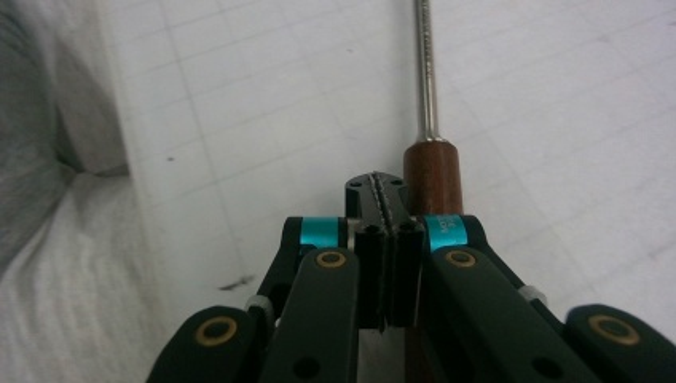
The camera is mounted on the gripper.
does the brown wooden handle at (431, 179) sit further than 200 millimeters away from the lens
(yes/no) No
What's the z-distance of the point at (225, 74) from the camera? 137 millimeters
What's the z-distance of the point at (204, 283) from the camera? 106 millimeters
What's the z-distance of the point at (322, 200) from the camera? 116 millimeters
